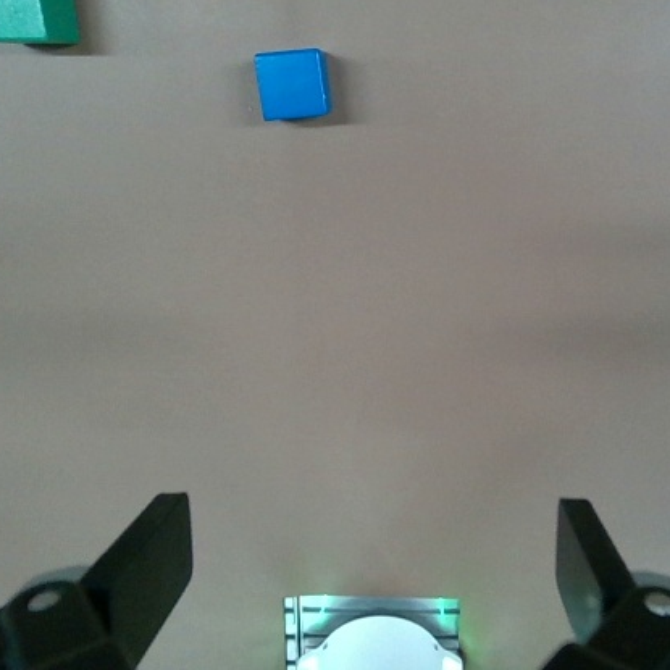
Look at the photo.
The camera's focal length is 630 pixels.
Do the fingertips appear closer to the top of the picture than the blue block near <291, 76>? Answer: no
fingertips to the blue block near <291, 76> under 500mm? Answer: yes
